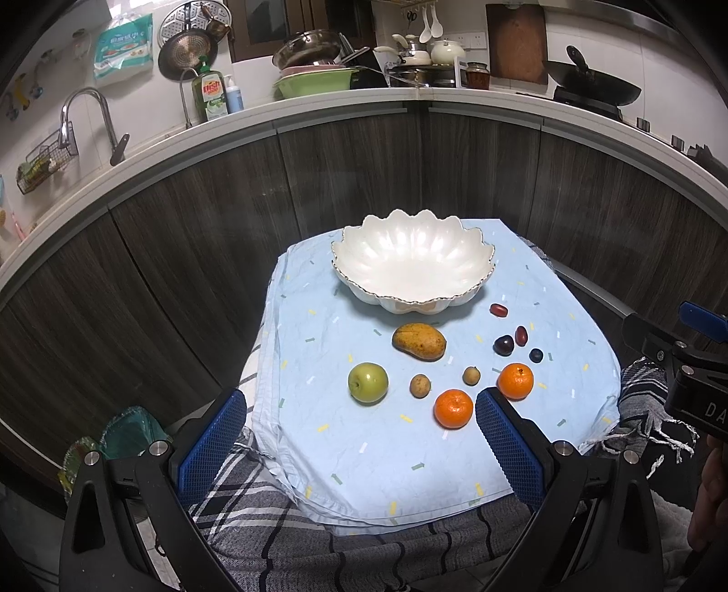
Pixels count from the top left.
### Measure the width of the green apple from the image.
about 47 mm

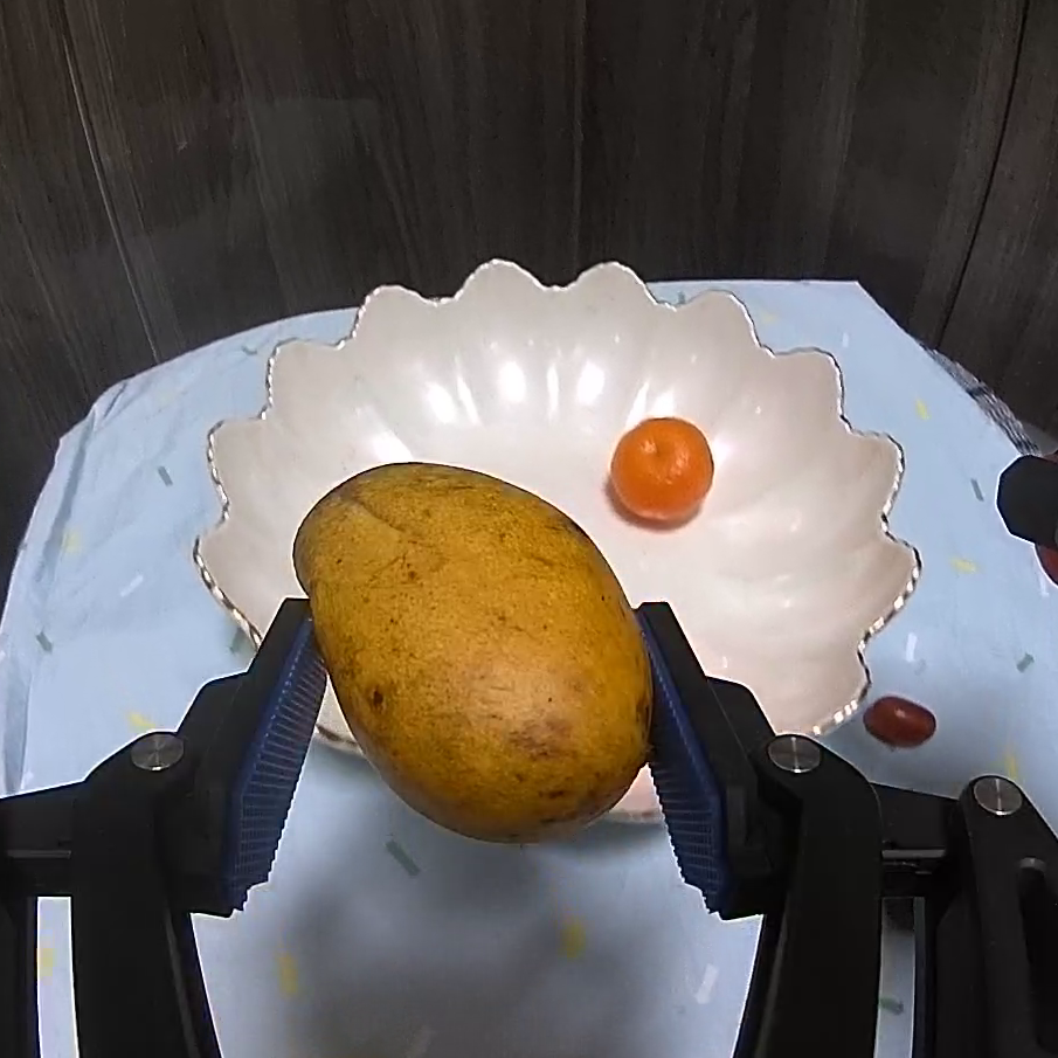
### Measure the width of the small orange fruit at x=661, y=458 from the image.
about 46 mm

